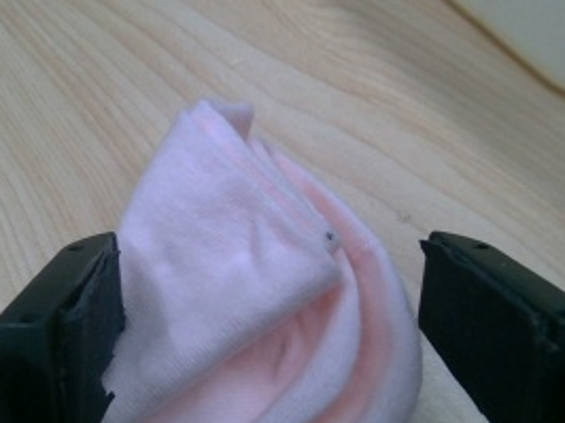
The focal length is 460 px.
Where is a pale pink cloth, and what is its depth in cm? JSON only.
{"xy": [264, 370], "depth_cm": 8.2}
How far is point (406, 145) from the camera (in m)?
0.15
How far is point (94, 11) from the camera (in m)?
0.18
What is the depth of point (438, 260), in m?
0.09
